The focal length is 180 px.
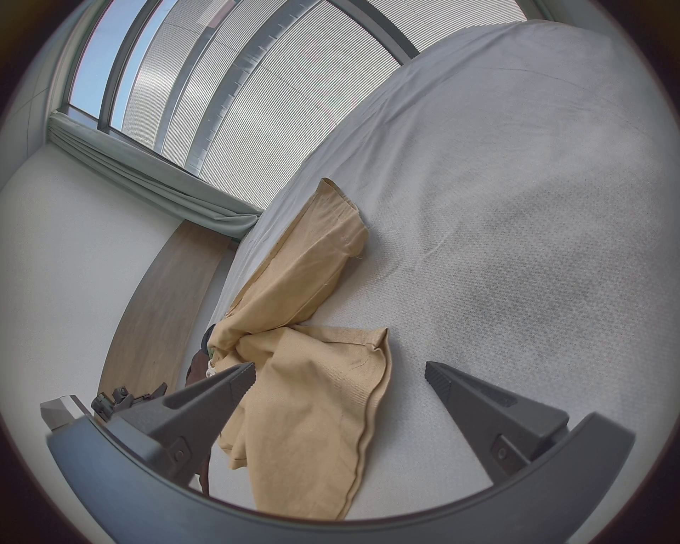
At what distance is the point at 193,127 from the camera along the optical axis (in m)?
0.752

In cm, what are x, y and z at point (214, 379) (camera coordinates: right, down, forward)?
(-5.2, 4.5, 6.1)

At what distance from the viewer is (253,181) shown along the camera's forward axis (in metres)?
1.080

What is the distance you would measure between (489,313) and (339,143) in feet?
1.866

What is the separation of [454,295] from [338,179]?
0.968 ft

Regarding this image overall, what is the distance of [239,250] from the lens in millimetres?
1078

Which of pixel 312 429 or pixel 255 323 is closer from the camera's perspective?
pixel 312 429

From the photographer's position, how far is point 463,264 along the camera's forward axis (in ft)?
0.296

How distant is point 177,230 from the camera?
1.002 metres

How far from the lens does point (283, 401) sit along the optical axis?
13.0cm

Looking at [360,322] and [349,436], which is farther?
[360,322]

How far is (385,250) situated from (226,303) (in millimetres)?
651

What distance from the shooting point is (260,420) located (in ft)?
0.405

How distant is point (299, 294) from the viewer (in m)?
0.160

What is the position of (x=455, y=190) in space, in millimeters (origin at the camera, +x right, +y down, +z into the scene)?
(85, -60, 113)

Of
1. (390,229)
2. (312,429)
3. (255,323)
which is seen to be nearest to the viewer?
(312,429)

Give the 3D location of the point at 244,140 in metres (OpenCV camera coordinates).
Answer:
(-0.570, -0.790, 0.881)

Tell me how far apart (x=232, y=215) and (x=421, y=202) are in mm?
1298

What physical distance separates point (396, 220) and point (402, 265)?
4.7 cm

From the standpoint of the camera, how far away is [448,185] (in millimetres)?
120

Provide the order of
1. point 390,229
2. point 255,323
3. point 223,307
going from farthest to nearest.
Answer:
point 223,307 > point 255,323 > point 390,229

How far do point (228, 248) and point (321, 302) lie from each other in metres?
1.354

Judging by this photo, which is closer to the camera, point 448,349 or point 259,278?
point 448,349
